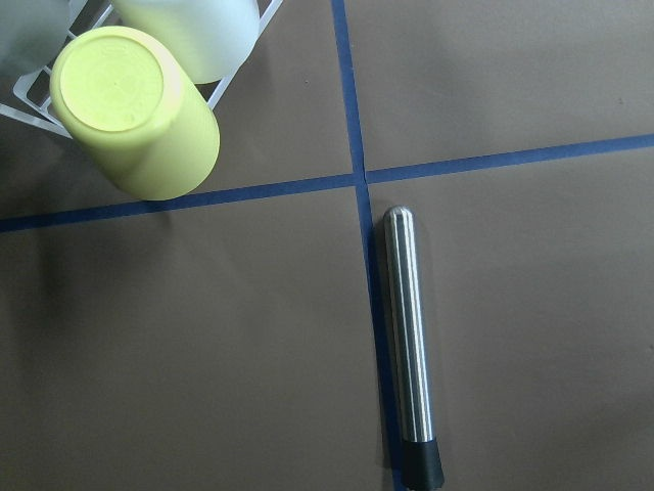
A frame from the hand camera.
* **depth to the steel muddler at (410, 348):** 13.8 in
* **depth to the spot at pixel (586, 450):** 14.4 in
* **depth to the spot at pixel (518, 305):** 14.3 in
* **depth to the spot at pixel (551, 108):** 14.2 in
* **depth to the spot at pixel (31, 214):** 14.4 in
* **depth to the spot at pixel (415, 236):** 13.9 in
